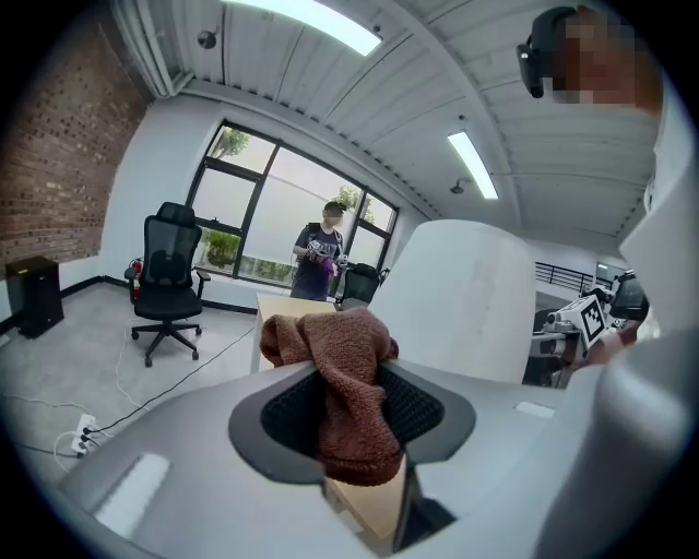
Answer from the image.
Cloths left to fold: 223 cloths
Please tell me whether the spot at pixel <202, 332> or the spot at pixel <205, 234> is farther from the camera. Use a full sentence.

Comparing the spot at pixel <205, 234> and the spot at pixel <202, 332>, the more distant object is the spot at pixel <205, 234>.

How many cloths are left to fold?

There are 223 cloths left to fold.

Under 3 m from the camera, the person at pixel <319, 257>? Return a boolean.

True

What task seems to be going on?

Gripping a brown cloth

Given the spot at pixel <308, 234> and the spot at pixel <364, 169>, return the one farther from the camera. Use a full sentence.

Of the spot at pixel <308, 234> and the spot at pixel <364, 169>, the one farther from the camera is the spot at pixel <364, 169>.

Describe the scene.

A gripper with dark jaws holds a fuzzy brown cloth in a bright room with a brick wall and large windows. A person in dark clothes stands near the windows, and a black office chair is to the left. Cables and a white power strip lie on the grey floor.

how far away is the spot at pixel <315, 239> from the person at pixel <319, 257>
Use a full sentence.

In the real scene, the person at pixel <319, 257> and the spot at pixel <315, 239> are separated by 0.23 m, point to point.

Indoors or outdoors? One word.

Indoors

